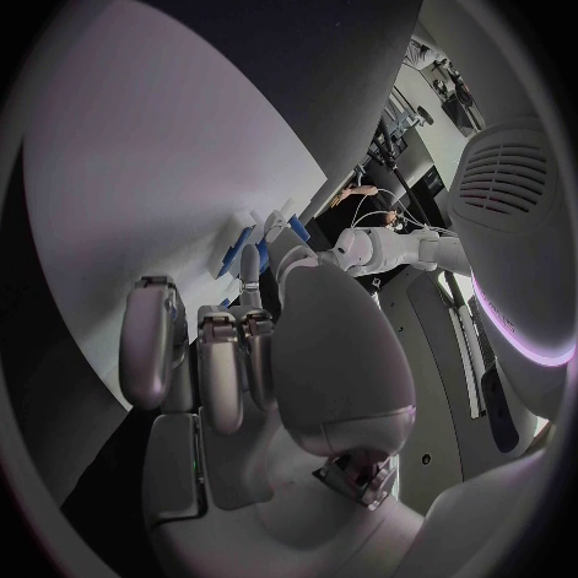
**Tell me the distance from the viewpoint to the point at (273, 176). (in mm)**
125 mm

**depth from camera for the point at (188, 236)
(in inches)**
3.4 in

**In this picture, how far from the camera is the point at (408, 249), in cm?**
45.8 cm

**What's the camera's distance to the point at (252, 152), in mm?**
82 mm

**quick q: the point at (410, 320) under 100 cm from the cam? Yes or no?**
no

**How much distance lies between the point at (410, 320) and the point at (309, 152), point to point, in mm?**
2545 mm

